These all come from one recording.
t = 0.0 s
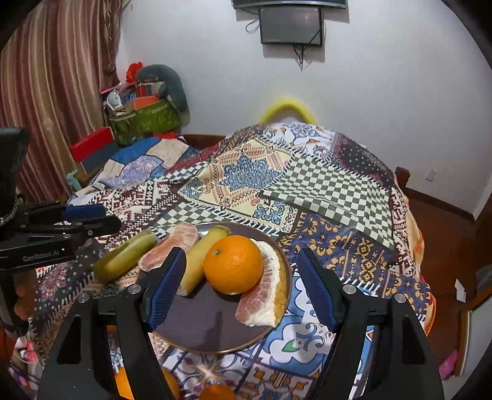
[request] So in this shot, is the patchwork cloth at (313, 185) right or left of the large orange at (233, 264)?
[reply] right
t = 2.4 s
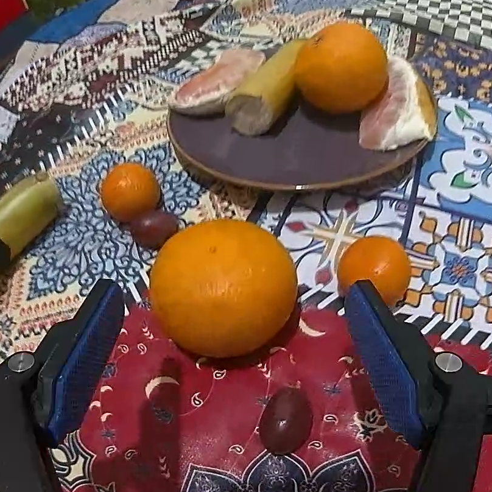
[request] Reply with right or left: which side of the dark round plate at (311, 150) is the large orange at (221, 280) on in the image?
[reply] left
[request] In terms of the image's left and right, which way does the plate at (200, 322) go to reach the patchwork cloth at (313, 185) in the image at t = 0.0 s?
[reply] right
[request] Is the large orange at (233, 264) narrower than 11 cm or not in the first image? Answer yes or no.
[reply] yes
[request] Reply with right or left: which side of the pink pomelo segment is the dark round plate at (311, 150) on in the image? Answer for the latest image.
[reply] right
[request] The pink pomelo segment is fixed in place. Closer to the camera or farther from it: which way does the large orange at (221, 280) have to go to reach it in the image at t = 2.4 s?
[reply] farther
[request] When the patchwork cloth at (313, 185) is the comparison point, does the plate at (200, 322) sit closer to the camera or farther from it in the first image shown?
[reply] closer
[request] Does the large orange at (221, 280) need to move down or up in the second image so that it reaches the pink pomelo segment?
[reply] up
